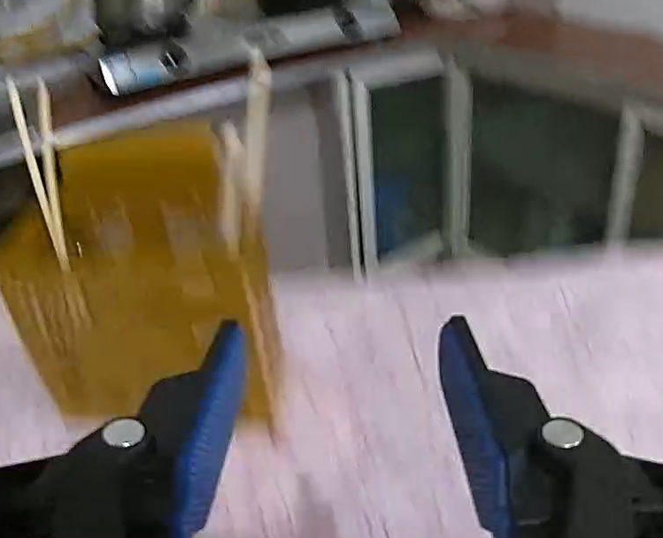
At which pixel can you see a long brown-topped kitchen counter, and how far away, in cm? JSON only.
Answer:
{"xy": [650, 49], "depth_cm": 108.1}

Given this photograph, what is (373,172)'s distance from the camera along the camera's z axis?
1326 mm

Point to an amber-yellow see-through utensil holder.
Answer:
(134, 278)

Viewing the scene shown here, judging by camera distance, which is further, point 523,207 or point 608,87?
point 523,207

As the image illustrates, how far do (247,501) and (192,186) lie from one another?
19.0 centimetres

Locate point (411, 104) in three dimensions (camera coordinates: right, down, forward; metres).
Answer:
(0.197, -0.402, 1.291)

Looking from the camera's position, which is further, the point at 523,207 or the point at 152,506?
the point at 523,207

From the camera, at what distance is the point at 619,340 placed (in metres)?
0.352

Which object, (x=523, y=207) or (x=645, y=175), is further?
(x=523, y=207)

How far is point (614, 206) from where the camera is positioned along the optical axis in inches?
39.69

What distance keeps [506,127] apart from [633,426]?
1.083 m

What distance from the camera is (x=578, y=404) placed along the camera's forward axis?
1.027 ft

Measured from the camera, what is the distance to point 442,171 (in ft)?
4.782

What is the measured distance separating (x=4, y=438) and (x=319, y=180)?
1082mm

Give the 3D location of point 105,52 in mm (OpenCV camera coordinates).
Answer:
(-465, -427, 978)

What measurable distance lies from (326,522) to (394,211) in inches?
47.51

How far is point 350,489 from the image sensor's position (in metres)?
0.289

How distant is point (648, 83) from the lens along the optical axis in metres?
0.843

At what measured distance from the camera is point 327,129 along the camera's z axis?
1.233 m
